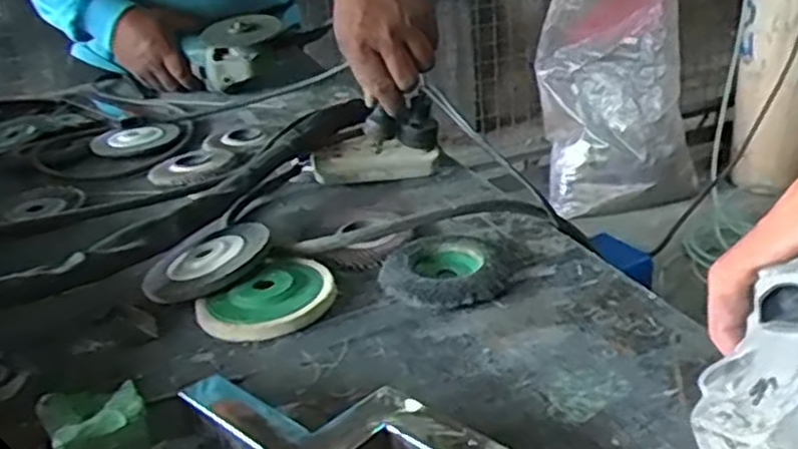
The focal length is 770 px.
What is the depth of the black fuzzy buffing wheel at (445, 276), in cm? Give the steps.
Edges: (378, 272), (513, 272)
Actual size ≈ 9.9 cm
Apparent size = 513 − 378 = 135 px
Depth = focal length × actual size ÷ apparent size = 770 × 9.9 ÷ 135 = 56.5 cm
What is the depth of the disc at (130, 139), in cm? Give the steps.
Edges: (88, 146), (180, 134)
Actual size ≈ 10.5 cm
Apparent size = √((180 − 88)² + (146 − 134)²) = 93 px
Depth = focal length × actual size ÷ apparent size = 770 × 10.5 ÷ 93 = 86.9 cm
